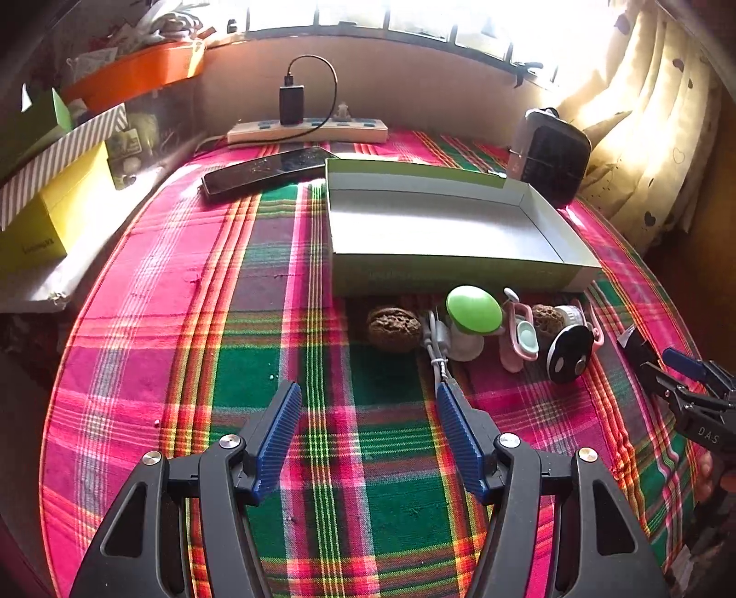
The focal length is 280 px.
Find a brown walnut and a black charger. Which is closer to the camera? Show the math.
Brown walnut: at (394, 328), depth ≈ 14.3 cm
Black charger: at (291, 104), depth ≈ 34.0 cm
Depths: 14.3 < 34.0
Closer: brown walnut
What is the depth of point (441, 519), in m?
0.10
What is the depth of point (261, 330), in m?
0.16
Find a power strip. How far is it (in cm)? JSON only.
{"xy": [354, 133], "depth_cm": 37.8}
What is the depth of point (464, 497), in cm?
11.1
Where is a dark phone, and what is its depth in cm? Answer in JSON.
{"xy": [272, 170], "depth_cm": 27.0}
